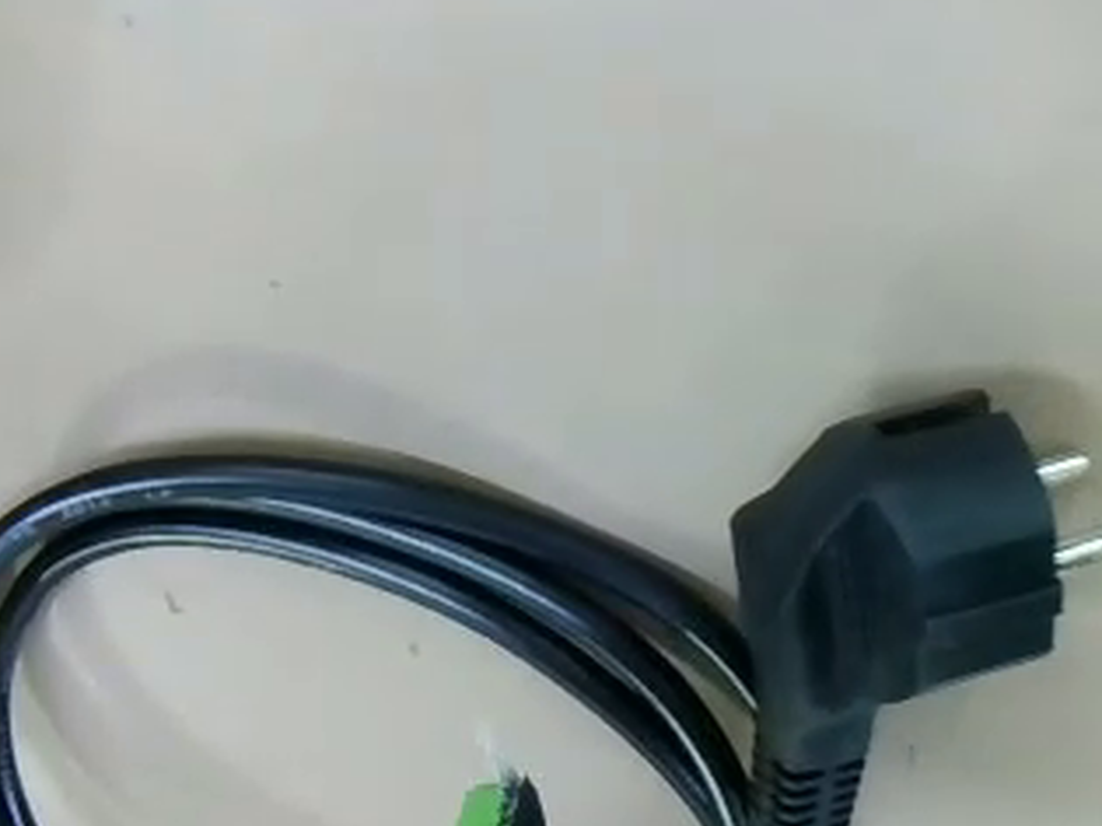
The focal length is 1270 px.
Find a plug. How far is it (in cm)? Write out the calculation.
Location: (904, 558)
Edge pixels: (776, 479), (961, 681)
Size in pixels = √((961 − 776)² + (681 − 479)²) = 274 px
Physical size ≈ 3.4 cm
Depth = focal length × physical size ÷ size in pixels = 1270 × 3.4 ÷ 274 = 15.8 cm
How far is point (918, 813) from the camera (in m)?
0.209
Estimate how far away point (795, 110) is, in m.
0.156
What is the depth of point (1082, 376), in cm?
17.0
